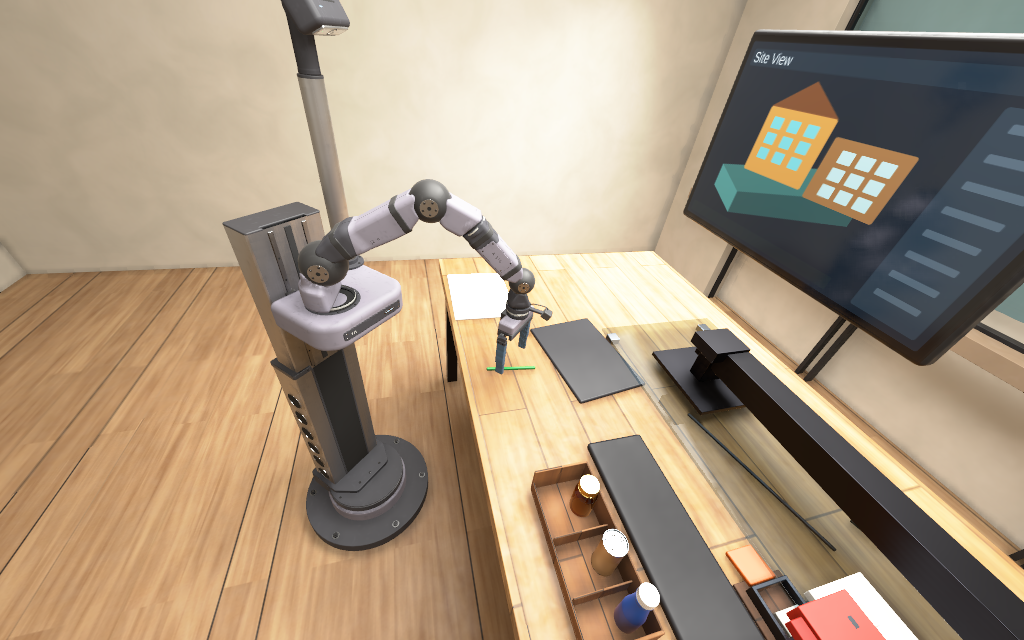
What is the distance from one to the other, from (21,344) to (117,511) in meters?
1.445

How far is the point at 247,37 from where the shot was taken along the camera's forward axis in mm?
2048

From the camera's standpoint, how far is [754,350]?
138.1cm

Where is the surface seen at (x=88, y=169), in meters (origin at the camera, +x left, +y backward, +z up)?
(2.584, -2.222, 0.918)

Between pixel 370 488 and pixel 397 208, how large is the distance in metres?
1.155

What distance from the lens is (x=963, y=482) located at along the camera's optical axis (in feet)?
5.873

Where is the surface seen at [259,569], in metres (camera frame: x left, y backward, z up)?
(0.902, -1.302, -0.892)

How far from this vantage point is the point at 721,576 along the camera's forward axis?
0.741m

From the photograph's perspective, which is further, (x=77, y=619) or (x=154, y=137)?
(x=154, y=137)

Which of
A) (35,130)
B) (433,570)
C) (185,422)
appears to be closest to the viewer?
(433,570)

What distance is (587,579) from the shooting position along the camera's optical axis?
28.56 inches

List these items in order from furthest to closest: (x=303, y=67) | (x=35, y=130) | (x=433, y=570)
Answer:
(x=35, y=130), (x=433, y=570), (x=303, y=67)

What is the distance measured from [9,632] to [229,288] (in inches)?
75.87

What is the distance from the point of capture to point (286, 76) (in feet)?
7.192

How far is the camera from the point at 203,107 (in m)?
2.182

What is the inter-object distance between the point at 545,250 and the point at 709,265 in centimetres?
138.9

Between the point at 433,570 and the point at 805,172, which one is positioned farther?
the point at 433,570

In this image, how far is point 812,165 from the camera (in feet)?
2.636

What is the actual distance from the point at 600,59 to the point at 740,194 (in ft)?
7.141

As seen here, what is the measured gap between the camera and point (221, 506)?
145.3 centimetres

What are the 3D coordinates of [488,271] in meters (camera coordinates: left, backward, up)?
(0.107, -1.652, 0.220)

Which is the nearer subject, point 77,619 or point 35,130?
point 77,619

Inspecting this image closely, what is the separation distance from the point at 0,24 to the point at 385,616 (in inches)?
129.39
